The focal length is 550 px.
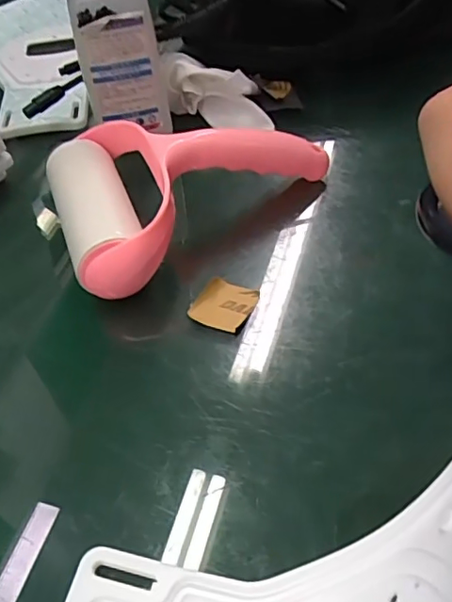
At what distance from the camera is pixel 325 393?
0.897ft

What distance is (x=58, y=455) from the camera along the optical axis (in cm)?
93.7

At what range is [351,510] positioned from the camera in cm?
23.8

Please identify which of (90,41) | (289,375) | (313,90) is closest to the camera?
(289,375)

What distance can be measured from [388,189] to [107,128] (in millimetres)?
184

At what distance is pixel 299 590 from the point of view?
20.9 centimetres

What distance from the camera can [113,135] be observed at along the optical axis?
35.0 centimetres

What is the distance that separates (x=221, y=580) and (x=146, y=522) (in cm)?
76.0

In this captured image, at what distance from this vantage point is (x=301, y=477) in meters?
0.25

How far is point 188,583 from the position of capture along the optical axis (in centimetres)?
21.7

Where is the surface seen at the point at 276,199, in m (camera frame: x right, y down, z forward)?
(0.034, -0.069, 0.380)

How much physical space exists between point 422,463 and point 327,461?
4.2 cm

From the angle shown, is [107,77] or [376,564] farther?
[107,77]

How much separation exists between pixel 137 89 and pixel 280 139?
0.11m

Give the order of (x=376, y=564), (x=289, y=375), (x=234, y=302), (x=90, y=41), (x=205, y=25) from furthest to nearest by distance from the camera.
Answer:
1. (x=205, y=25)
2. (x=90, y=41)
3. (x=234, y=302)
4. (x=289, y=375)
5. (x=376, y=564)

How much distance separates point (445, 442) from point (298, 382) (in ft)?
0.24

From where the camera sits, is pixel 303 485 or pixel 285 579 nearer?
pixel 285 579

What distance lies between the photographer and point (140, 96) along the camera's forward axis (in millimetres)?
379

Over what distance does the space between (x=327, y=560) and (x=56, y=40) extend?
0.49 m

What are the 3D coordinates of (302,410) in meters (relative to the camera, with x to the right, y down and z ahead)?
(0.037, 0.053, 0.269)

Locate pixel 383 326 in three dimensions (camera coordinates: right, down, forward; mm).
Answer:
(84, 14, 295)

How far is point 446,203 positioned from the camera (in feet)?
0.45
